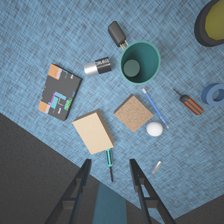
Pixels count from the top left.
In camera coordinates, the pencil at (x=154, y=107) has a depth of 29.4 cm.
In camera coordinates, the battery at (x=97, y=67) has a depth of 24.5 cm.
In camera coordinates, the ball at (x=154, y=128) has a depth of 27.9 cm.
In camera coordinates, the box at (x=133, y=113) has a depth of 27.8 cm.
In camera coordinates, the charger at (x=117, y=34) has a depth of 22.2 cm.
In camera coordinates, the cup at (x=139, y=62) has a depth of 25.3 cm.
